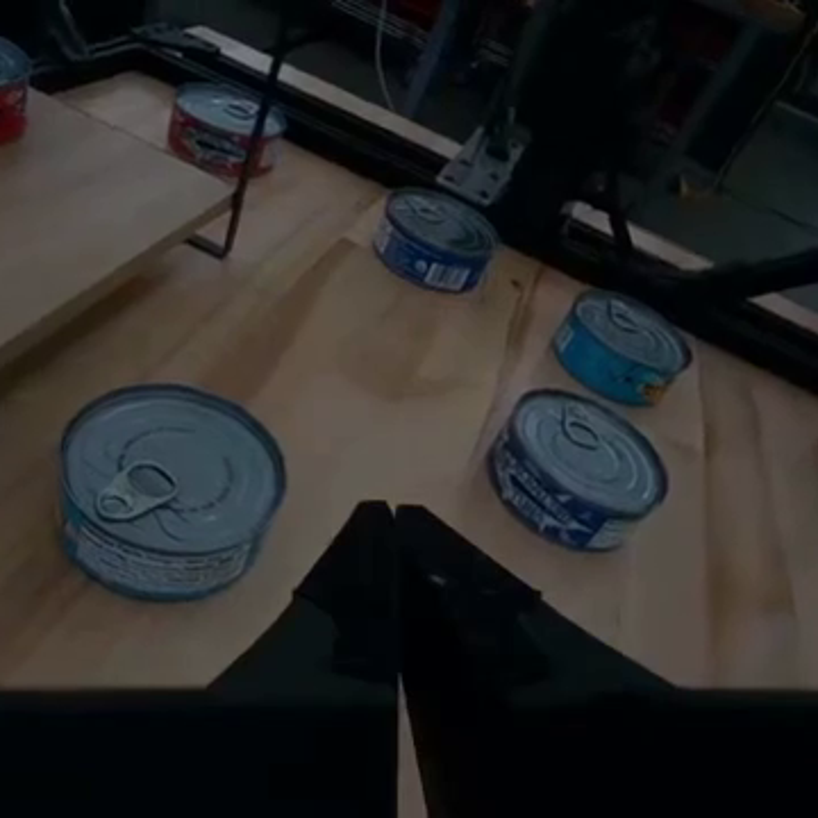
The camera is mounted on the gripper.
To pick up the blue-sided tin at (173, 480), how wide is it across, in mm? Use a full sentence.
Edge to edge, the blue-sided tin at (173, 480) spans 80 mm.
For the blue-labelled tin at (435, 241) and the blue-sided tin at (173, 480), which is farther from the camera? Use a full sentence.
Of the blue-labelled tin at (435, 241) and the blue-sided tin at (173, 480), the more remote from the camera is the blue-labelled tin.
